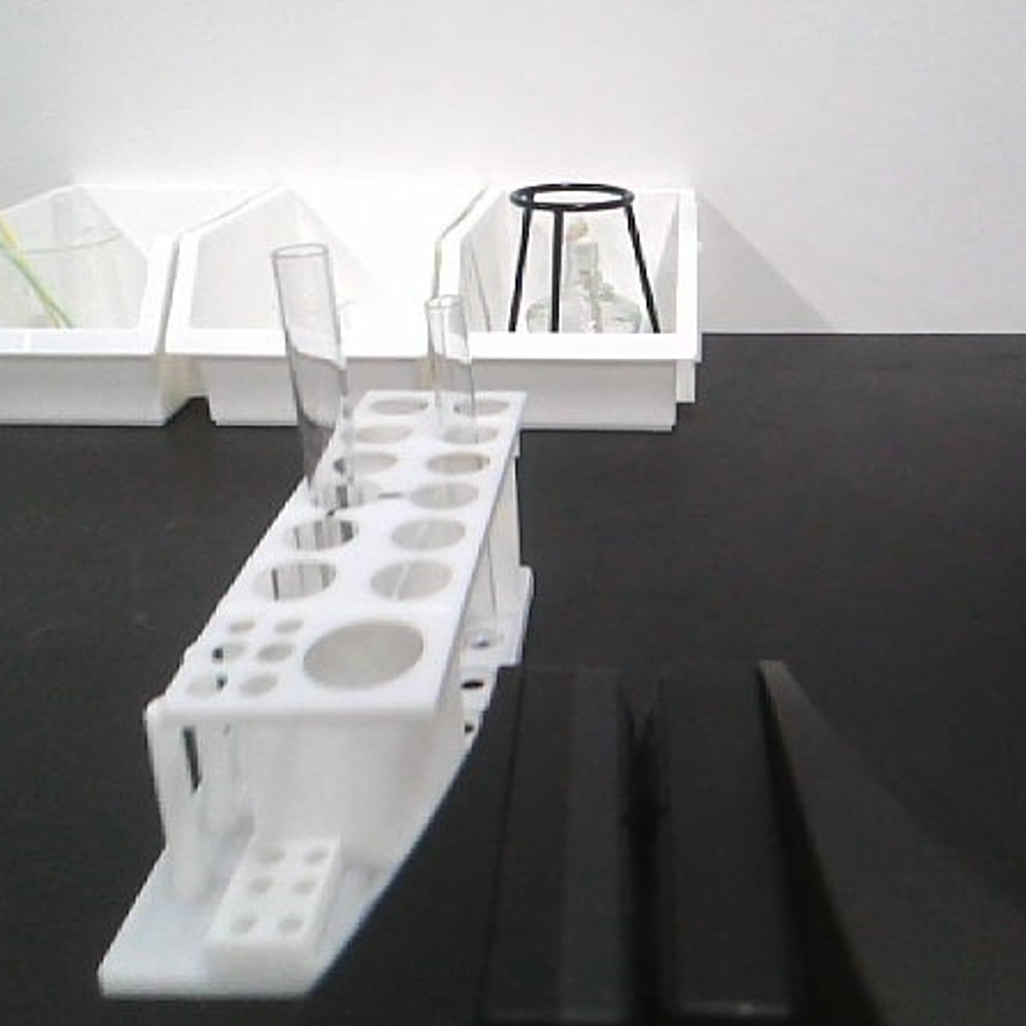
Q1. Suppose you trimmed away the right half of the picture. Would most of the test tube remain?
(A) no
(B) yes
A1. B

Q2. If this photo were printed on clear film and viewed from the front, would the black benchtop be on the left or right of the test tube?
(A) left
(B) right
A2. B

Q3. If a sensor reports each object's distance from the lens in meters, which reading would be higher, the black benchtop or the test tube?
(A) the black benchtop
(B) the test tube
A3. A

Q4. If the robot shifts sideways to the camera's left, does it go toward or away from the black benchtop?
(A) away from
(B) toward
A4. A

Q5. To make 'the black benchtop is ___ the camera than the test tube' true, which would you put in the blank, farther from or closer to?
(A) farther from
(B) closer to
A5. A

